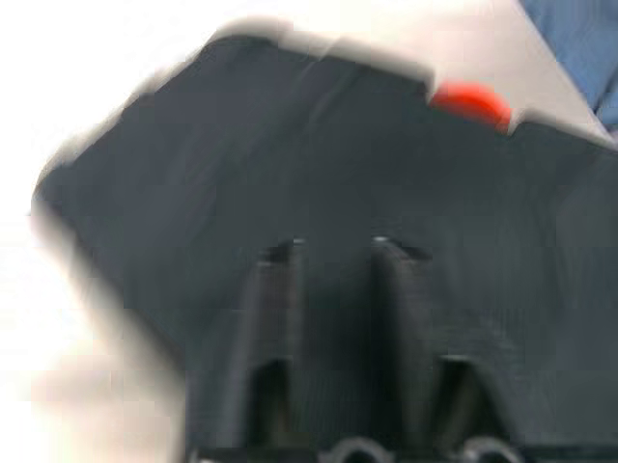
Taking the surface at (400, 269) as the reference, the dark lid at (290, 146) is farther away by 79mm.
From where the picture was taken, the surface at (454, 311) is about 67mm away.
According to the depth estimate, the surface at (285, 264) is 74mm from the camera.
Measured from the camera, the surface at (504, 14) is 254mm away.
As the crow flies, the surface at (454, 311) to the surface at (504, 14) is 267mm.
